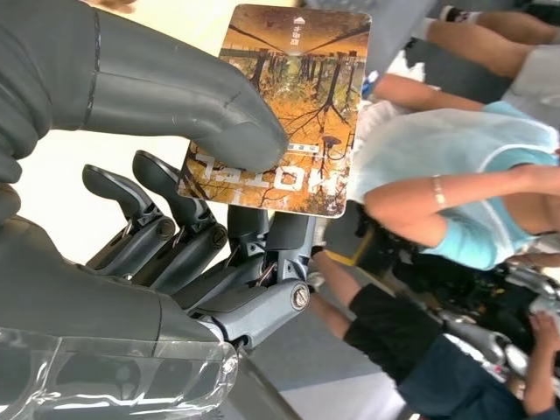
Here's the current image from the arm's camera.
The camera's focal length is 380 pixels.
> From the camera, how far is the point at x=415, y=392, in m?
about 1.512 m
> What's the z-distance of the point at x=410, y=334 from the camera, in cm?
about 158.8 cm
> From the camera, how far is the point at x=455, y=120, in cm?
about 88.1 cm
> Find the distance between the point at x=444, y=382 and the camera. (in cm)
about 146.4 cm
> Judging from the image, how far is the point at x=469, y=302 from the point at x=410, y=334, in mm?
about 349 mm
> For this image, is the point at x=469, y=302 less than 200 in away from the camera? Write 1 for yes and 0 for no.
1
